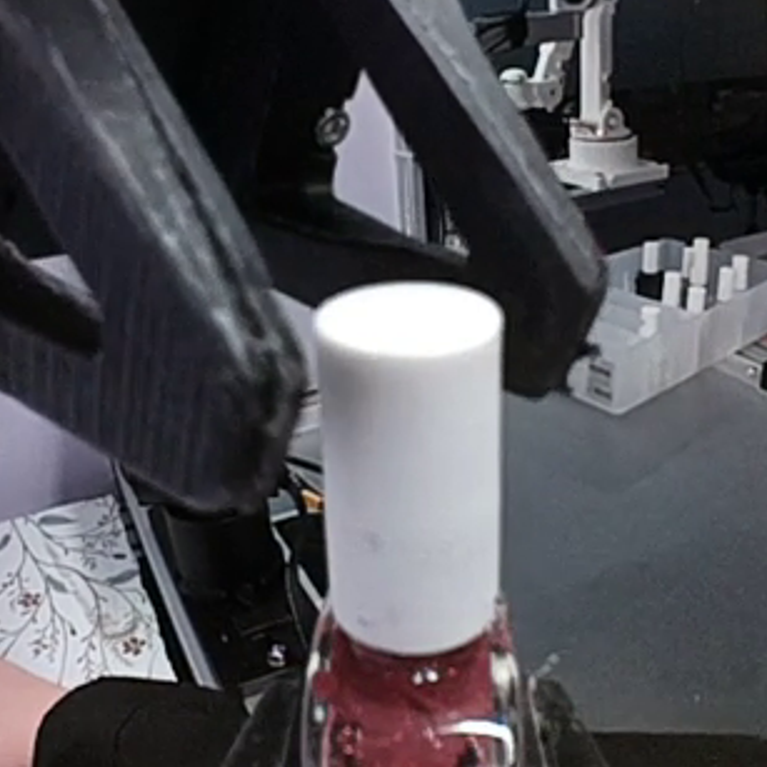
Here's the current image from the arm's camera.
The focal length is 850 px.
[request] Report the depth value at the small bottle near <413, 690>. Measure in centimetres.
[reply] roughly 7 cm
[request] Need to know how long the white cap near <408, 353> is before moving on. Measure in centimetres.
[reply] roughly 3 cm
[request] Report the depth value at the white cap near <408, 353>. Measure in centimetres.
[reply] roughly 7 cm
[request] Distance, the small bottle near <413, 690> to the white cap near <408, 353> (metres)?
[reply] roughly 0.03 m
